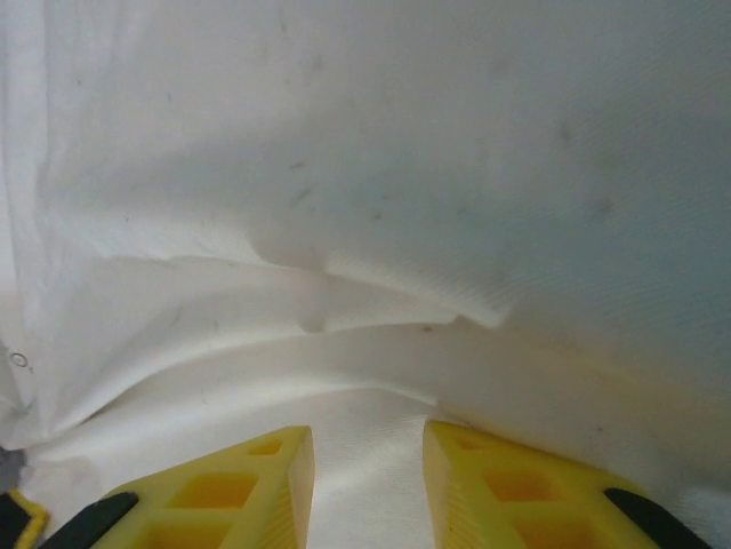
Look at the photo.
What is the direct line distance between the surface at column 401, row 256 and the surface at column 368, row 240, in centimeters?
The estimated distance from the surface at column 368, row 240 to the surface at column 401, row 256 is 0.8 cm.

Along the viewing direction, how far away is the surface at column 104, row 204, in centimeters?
The distance between the lens and the surface at column 104, row 204 is 16.5 cm.

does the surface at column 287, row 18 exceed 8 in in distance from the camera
no

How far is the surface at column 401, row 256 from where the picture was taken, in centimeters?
Along the camera's viewing axis, the surface at column 401, row 256 is 8.1 cm out.

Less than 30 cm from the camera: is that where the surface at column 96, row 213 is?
yes

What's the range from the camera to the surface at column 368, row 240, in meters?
Looking through the camera, the surface at column 368, row 240 is about 0.086 m away.

